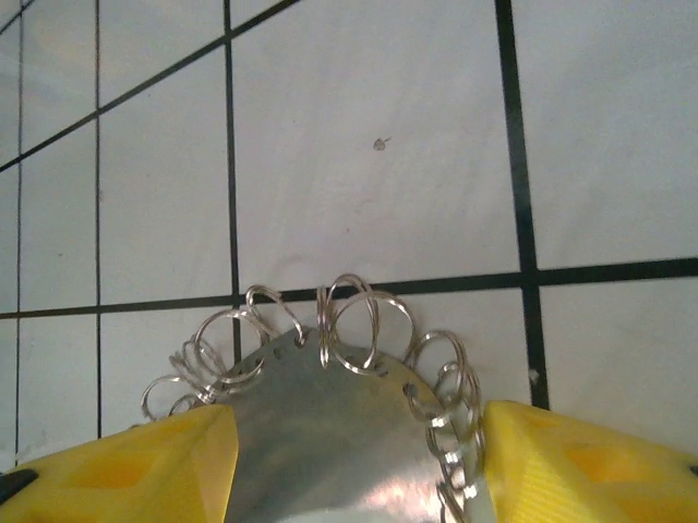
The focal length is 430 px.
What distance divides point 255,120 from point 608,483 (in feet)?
0.466

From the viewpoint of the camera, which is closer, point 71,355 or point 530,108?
point 530,108

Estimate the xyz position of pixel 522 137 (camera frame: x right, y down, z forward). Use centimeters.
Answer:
(4.1, -3.0, 10.1)

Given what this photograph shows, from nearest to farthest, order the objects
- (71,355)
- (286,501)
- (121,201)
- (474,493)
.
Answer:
(474,493)
(286,501)
(121,201)
(71,355)

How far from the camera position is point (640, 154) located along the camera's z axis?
0.088 meters

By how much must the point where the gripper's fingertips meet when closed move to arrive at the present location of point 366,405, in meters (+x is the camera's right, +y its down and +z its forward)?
(0.003, 0.004, 0.027)

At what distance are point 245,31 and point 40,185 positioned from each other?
0.179 metres

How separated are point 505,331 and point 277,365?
7.3 centimetres

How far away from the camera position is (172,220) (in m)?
0.178

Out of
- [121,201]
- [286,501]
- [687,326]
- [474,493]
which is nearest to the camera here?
[687,326]

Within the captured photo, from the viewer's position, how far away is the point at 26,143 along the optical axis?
270 mm

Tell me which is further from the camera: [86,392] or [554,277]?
[86,392]

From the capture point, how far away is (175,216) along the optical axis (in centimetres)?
17.7

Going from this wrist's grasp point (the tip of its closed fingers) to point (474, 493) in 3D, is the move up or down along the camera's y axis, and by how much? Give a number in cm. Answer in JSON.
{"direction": "down", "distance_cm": 2.0}

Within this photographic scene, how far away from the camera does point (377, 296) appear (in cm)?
12.1

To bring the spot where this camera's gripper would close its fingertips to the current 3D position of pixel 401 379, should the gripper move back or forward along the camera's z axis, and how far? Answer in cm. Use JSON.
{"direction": "forward", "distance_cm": 2.1}

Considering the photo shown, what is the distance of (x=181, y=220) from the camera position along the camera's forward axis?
6.89 inches

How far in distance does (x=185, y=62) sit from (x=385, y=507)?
180mm

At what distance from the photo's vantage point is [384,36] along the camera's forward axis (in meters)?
0.124

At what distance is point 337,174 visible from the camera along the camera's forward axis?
0.131m

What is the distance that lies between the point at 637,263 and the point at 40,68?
0.326m

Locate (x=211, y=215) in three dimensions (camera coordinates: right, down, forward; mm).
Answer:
(-53, -19, 164)

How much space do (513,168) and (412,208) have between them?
1.08 inches

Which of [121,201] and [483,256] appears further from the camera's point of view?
[121,201]

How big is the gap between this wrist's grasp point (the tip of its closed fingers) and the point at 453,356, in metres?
0.031

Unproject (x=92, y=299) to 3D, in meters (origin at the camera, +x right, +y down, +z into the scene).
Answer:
(-0.128, 0.017, 0.214)

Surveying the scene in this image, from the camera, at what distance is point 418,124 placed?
0.117 meters
